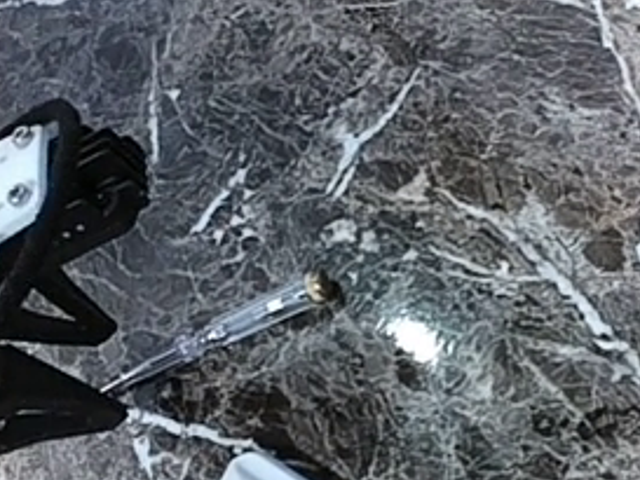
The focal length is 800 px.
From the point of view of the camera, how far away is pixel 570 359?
0.272m

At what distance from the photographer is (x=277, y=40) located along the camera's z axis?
40.4 centimetres

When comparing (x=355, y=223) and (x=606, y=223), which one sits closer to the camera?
(x=606, y=223)

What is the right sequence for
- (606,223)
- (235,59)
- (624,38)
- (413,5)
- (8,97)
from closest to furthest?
(606,223) < (624,38) < (413,5) < (235,59) < (8,97)

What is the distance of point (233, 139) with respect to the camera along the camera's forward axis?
39.0cm

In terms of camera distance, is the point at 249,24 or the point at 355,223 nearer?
the point at 355,223

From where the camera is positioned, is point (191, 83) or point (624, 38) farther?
point (191, 83)

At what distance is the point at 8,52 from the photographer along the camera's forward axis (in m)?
0.531

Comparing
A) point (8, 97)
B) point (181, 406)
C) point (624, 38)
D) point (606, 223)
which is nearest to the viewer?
point (606, 223)

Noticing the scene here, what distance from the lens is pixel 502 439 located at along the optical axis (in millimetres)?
273

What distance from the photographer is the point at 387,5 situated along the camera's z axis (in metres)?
0.379

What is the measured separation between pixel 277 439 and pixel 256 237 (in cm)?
9.3

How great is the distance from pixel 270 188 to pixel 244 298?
5.3 centimetres

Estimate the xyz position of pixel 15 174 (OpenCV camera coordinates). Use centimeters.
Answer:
(-9.2, -2.1, 23.2)

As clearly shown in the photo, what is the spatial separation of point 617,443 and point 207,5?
1.061ft

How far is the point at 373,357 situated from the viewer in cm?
30.8

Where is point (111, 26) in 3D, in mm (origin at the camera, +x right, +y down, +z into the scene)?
(-131, -132, 480)

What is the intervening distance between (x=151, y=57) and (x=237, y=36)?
0.059m

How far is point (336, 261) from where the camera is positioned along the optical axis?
0.335 m

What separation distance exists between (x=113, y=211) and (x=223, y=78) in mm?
192

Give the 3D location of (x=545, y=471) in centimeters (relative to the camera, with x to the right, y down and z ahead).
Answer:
(7.7, 8.0, 26.1)

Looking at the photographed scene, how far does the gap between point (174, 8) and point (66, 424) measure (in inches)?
10.26

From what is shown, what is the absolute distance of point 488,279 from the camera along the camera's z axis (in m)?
0.299
